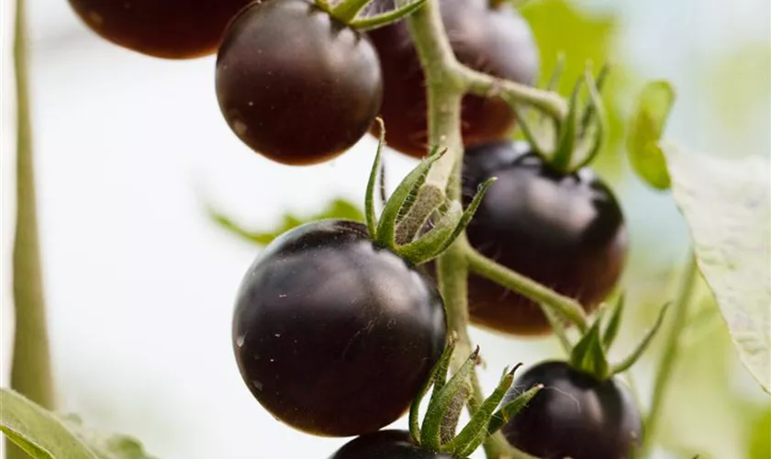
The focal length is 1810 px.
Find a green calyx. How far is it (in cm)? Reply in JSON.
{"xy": [416, 212], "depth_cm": 28.8}
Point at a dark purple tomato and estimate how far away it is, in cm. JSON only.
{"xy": [335, 330], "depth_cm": 27.7}
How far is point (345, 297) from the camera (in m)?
0.278
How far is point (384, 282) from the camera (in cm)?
28.0
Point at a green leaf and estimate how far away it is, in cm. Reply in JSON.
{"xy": [287, 221], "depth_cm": 40.5}
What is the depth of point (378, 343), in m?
0.277
